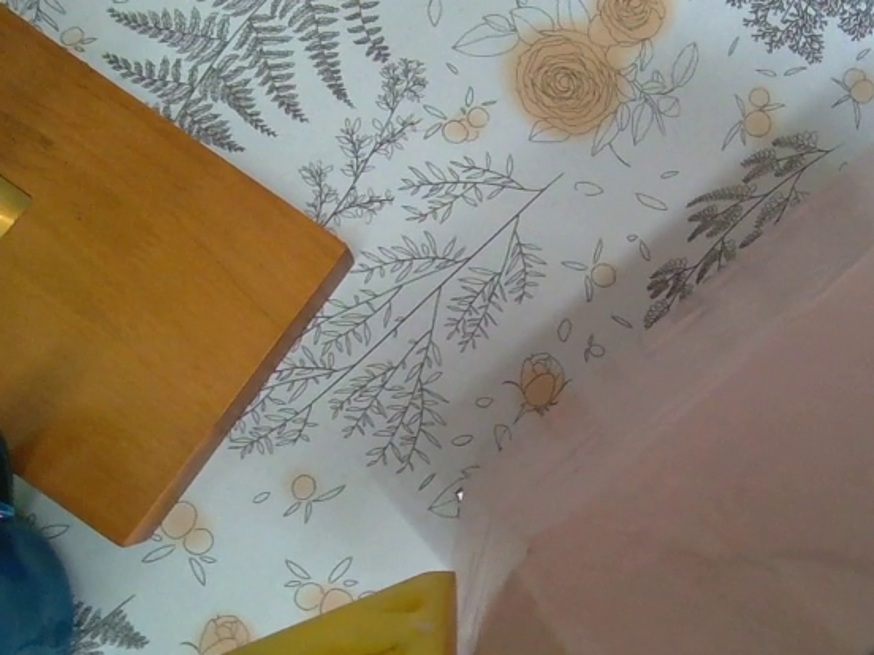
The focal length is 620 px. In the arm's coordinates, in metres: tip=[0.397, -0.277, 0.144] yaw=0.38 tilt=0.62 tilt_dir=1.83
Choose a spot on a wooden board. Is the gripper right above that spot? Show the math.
Wooden board: pixel (114, 279)
Going straight down, the gripper lands at: (451, 529)
Offset right in the picture ≈ -0.109 m
Offset up in the picture ≈ 0.083 m
Picture right, in the arm's axes = (cos(yaw), sin(yaw)) = (cos(0.38), sin(0.38)) = (0.929, 0.371)
Picture up, in the arm's axes = (-sin(yaw), cos(yaw)) = (-0.371, 0.929)
Move = offset right × picture right + offset up × picture up = -0.109 × (0.929, 0.371) + 0.083 × (-0.371, 0.929) = (-0.132, 0.037) m
Goal = tip + move = (0.397, -0.277) + (-0.132, 0.037) = (0.265, -0.240) m
Length of the move = √((-0.132)² + 0.037²) = 0.137 m
Lined up (within 0.02 m)? 0.137 ≥ 0.02, so no
